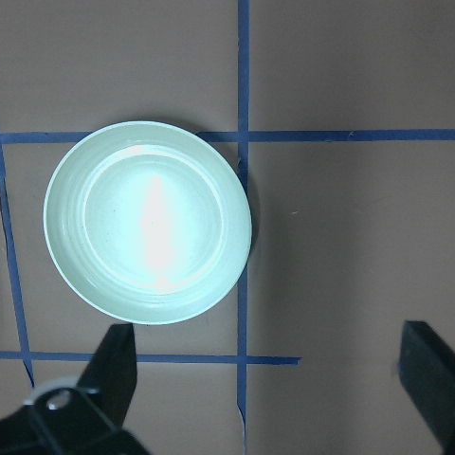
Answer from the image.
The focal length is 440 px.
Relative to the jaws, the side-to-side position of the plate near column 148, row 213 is 10 cm to the left.
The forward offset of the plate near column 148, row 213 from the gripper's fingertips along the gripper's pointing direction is 27 cm.
